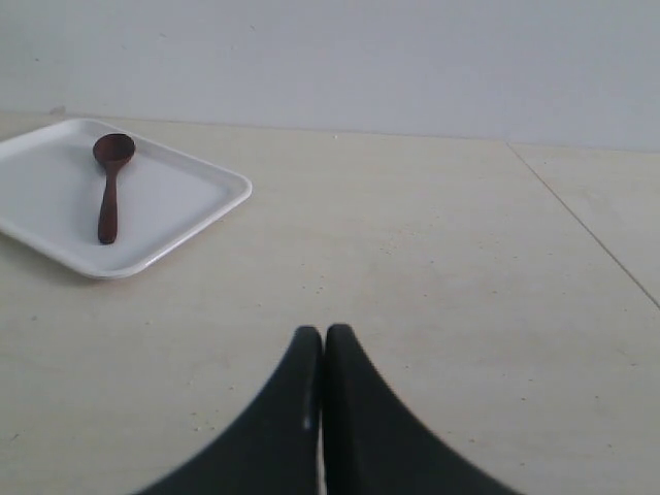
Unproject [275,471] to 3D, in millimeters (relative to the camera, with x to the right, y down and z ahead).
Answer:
(-7, 31, 64)

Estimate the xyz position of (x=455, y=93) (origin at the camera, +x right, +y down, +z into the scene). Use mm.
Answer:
(167, -175, 670)

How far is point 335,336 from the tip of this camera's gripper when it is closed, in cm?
1.2

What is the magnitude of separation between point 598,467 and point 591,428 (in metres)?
0.028

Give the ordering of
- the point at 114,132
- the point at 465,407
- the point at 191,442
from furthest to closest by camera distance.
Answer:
the point at 114,132
the point at 465,407
the point at 191,442

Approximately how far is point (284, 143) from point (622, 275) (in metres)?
0.389

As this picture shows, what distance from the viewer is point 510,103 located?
0.686 meters

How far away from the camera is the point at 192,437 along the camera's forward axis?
0.957 feet

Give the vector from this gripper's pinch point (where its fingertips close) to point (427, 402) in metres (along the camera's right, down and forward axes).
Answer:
(0.065, 0.082, 0.210)

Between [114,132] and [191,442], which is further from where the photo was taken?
[114,132]

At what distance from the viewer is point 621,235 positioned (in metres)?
0.534

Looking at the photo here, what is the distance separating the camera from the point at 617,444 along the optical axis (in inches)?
12.54

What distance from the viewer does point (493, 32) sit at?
62.8 centimetres

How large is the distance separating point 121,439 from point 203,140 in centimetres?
39.4

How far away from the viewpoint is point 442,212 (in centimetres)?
53.2

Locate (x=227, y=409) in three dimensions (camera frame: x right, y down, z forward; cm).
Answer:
(-6.1, 11.1, 30.9)

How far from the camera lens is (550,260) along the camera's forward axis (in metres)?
0.481

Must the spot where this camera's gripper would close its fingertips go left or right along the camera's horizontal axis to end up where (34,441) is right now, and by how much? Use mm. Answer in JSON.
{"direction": "left", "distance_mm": 160}

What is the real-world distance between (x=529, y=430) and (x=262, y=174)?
0.359 metres

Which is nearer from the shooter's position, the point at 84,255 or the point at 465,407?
the point at 465,407

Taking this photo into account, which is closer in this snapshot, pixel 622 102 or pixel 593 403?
pixel 593 403

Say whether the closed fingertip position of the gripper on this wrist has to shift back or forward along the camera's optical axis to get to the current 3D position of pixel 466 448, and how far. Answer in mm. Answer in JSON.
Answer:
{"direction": "forward", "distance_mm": 185}

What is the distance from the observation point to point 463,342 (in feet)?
1.238

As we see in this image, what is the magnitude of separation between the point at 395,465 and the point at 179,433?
0.260m

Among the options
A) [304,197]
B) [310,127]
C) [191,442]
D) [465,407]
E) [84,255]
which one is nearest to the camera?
[191,442]

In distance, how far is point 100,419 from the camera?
0.969 feet

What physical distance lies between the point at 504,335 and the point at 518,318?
1.08 inches
